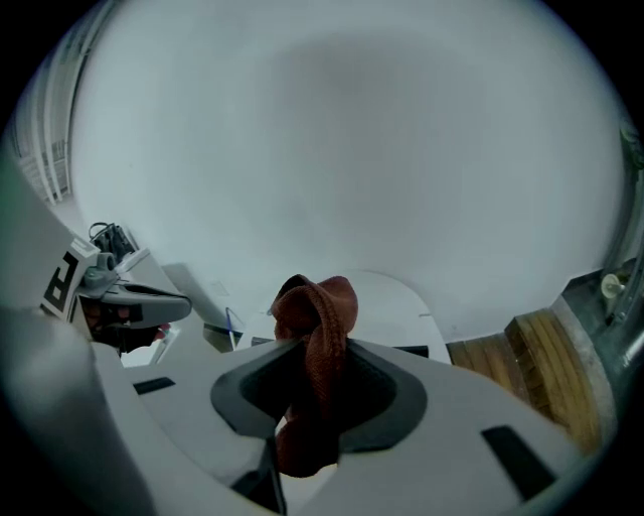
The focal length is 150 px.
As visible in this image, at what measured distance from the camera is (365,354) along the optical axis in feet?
0.24

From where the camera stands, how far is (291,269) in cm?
41.6

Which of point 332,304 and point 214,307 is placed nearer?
point 332,304

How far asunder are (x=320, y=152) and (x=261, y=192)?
0.15 m

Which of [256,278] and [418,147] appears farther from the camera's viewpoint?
[256,278]

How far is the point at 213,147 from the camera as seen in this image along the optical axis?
0.26 meters

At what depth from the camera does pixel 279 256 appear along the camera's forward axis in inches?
15.66

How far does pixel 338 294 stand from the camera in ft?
0.41

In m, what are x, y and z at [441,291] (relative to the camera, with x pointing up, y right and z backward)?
(-0.088, 0.341, -0.365)

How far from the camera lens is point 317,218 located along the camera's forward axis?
1.051ft

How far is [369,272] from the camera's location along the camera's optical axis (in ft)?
1.19

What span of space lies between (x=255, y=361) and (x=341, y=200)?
292 mm

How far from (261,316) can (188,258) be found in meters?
0.46

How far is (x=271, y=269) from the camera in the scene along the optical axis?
1.415 feet

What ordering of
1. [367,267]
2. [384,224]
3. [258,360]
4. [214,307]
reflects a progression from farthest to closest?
[214,307] → [367,267] → [384,224] → [258,360]

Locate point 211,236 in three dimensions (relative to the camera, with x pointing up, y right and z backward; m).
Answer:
(0.076, -0.338, -0.404)

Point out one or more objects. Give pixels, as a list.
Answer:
- reddish-brown cloth [321,321]

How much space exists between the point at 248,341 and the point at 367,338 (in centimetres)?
22.6
